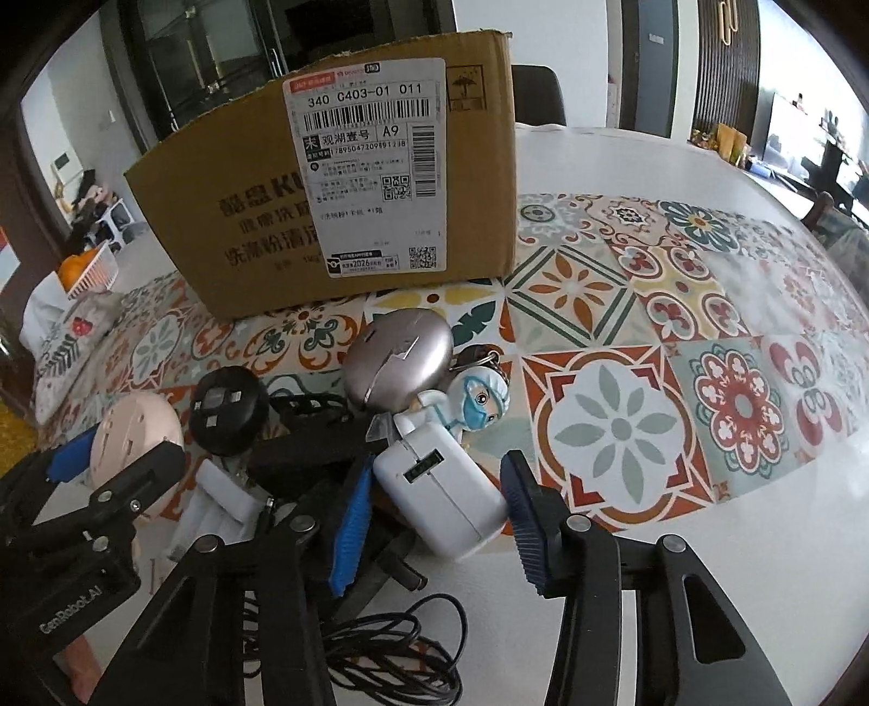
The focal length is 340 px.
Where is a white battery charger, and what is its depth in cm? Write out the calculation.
Position in the image: (433, 481)
Opposite edges: (406, 519), (476, 464)
Apparent size = sqrt((476 - 406)^2 + (519 - 464)^2) = 89 px
Real size ≈ 2.9 cm
Distance from the camera = focal length * real size / apparent size = 340 * 2.9 / 89 = 11.1 cm
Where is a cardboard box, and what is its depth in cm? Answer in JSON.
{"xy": [218, 189], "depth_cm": 13.6}
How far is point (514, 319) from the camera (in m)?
0.194
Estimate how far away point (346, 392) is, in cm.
15.9
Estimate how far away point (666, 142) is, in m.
0.406
